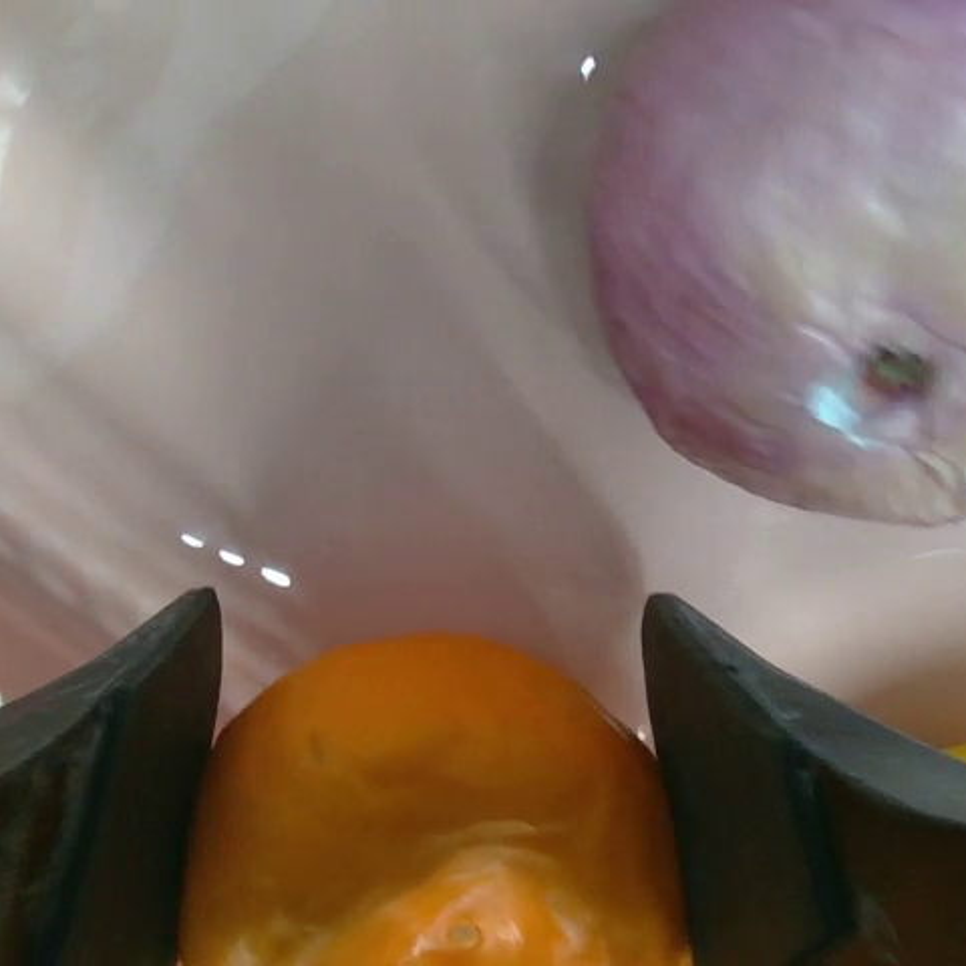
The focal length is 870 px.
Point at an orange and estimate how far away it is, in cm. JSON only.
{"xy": [431, 826], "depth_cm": 9.6}
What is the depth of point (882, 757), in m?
0.080
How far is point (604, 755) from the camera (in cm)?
11.0
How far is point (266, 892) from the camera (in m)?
0.094
